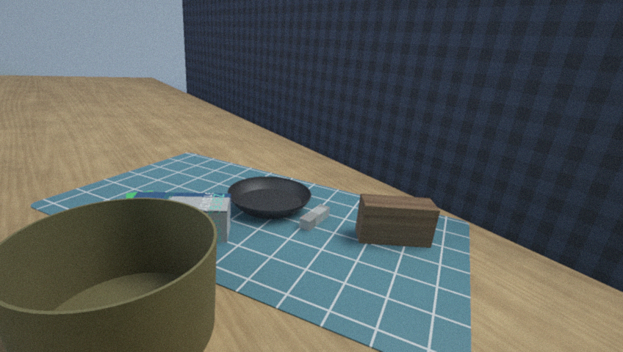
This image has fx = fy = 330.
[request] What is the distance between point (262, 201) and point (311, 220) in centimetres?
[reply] Around 9.0 cm
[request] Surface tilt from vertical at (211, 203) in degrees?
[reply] Around 90°
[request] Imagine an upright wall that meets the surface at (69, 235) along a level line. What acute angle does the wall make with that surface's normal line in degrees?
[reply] Around 88°
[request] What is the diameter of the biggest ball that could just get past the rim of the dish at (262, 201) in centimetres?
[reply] Around 11.0 cm
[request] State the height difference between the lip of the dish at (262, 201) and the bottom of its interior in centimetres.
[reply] Around 1.5 cm
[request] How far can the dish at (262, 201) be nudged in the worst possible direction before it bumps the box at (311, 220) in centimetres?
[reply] Around 1.1 cm
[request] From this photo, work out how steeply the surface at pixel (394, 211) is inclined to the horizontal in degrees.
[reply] Around 88°
